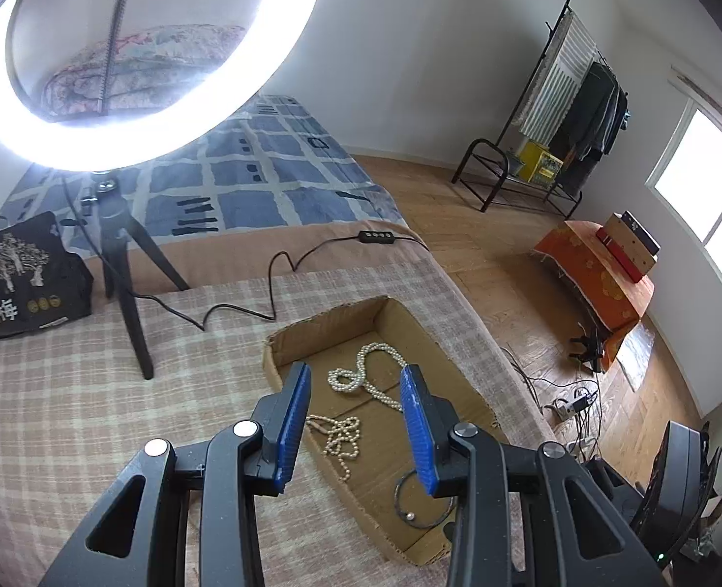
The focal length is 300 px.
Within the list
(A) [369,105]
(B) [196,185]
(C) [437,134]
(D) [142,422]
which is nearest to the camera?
(D) [142,422]

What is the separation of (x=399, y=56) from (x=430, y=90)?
12.57 inches

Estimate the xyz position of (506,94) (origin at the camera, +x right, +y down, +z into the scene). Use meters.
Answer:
(1.047, -1.416, 1.644)

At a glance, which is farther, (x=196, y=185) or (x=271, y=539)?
(x=196, y=185)

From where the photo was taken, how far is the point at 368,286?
455 millimetres

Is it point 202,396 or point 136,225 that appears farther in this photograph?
point 202,396

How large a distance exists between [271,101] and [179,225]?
3.072ft

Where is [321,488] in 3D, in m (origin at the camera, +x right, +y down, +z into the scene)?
(-0.037, 0.189, 0.249)

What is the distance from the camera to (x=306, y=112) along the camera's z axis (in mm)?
1048

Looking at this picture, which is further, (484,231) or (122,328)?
(484,231)

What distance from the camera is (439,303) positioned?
0.478 meters

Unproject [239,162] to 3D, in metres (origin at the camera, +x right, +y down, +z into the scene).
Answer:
(-0.287, -0.314, 0.636)

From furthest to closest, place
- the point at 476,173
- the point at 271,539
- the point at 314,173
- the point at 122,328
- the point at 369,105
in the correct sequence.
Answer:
the point at 476,173 > the point at 369,105 > the point at 314,173 > the point at 122,328 > the point at 271,539

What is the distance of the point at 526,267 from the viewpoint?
1427 mm

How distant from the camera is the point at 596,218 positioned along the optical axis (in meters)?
2.205

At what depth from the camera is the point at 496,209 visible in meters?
1.831

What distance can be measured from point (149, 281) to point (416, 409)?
0.389 metres

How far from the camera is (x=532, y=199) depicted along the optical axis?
242.4 cm

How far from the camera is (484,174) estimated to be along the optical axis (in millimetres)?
2140

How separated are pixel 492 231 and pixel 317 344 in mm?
1505

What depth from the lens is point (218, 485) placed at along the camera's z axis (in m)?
0.054

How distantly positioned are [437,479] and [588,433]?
121.1 centimetres

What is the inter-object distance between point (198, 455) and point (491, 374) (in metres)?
0.417
